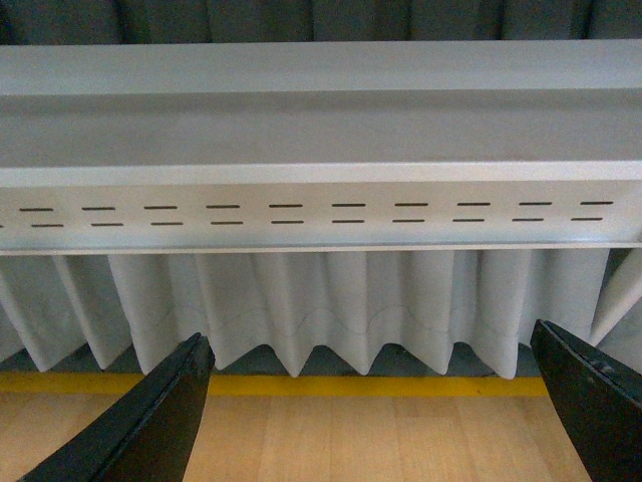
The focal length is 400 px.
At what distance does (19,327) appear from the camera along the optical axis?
71.1 centimetres

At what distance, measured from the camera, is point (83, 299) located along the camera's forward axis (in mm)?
751

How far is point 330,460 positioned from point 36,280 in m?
0.652

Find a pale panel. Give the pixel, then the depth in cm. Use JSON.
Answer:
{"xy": [322, 213], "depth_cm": 58.3}

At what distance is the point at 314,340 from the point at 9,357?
574 millimetres

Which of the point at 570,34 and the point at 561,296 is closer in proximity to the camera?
the point at 570,34

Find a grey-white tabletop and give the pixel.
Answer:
(322, 131)

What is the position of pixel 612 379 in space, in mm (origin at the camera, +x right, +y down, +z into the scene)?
(55, 25, 74)

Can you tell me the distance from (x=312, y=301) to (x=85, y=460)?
71.0 cm

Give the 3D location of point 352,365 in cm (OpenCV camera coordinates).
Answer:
(5.8, 22.0, 73.8)

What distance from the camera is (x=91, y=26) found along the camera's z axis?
19.08 inches

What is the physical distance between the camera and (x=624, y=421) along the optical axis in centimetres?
7.0

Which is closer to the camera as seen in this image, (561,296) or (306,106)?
(306,106)

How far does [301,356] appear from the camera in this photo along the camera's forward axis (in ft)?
2.330

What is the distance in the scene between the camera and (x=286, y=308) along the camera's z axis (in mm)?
747

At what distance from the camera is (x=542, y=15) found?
0.471 meters

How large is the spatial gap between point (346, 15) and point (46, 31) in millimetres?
369

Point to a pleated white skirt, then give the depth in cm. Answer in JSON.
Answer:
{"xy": [332, 300], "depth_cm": 76.7}

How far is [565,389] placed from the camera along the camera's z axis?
8.6cm
